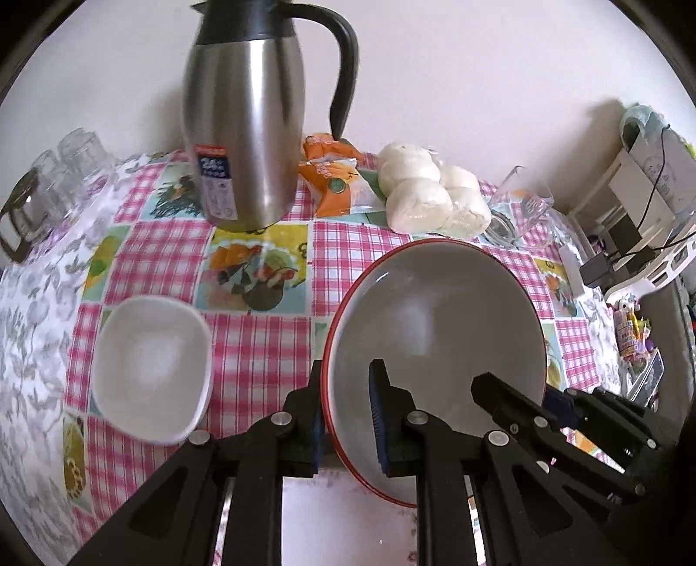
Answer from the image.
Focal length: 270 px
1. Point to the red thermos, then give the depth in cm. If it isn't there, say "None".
None
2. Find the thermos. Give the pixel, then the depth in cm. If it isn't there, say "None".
(242, 129), 18 cm
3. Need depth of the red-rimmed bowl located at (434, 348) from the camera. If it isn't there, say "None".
14 cm
